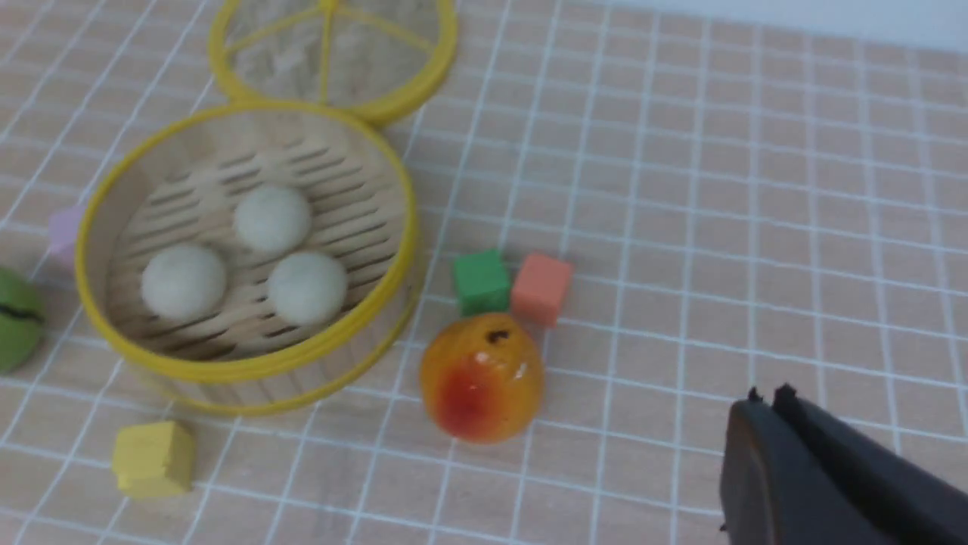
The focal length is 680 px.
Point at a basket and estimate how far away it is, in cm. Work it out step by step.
Pixel: (240, 364)
Edges: (76, 275), (416, 242)
Size in the image = √((416 - 76)² + (275 - 242)²) = 342 px
True size ≈ 21.5 cm
Depth = focal length × true size / size in the image = 680 × 21.5 / 342 = 42.7 cm
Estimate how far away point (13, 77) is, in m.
0.630
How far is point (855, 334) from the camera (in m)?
0.501
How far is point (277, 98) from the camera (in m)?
0.584
